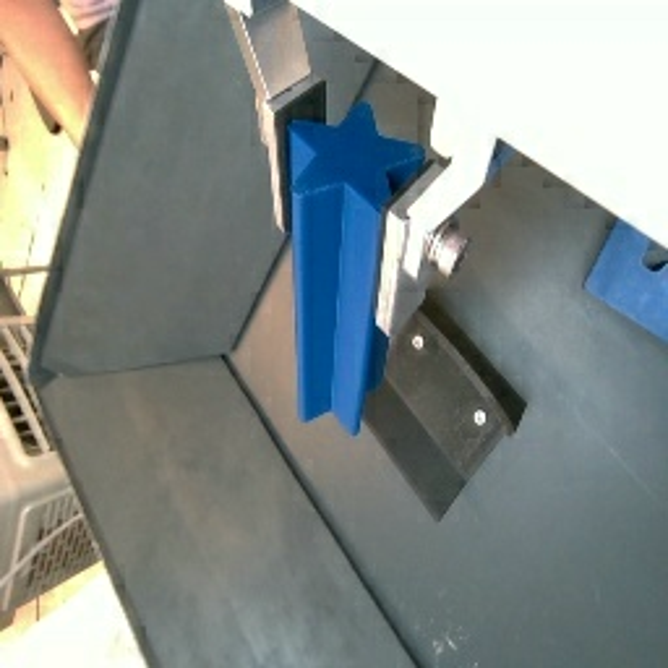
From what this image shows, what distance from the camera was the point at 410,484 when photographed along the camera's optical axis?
37.6 cm

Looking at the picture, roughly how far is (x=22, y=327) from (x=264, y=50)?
155.2cm

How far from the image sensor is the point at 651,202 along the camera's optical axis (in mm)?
65

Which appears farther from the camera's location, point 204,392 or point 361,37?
point 204,392

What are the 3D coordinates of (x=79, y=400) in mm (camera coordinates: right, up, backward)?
(-313, -63, -511)

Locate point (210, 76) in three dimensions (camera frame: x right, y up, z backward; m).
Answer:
(-0.113, 0.187, -0.393)

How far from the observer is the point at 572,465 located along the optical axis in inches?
13.29

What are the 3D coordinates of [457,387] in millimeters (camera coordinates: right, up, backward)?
(122, -37, -376)

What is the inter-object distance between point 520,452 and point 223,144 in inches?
14.31

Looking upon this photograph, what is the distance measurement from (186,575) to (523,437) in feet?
1.180

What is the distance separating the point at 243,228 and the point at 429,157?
0.680 ft

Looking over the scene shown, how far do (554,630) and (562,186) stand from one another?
286mm

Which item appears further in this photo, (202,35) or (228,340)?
(228,340)

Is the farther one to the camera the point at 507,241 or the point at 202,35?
the point at 202,35

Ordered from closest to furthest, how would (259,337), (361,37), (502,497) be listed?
(361,37) < (502,497) < (259,337)

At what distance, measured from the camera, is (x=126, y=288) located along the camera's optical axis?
48.1 centimetres

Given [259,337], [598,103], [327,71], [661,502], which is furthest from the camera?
[259,337]

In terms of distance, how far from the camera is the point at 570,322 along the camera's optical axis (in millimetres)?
332

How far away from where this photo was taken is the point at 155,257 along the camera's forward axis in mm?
466

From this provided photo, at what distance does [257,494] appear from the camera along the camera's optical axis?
471 mm

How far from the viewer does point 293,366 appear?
0.481m

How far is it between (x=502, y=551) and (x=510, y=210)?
23.2cm

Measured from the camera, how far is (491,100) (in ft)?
0.248
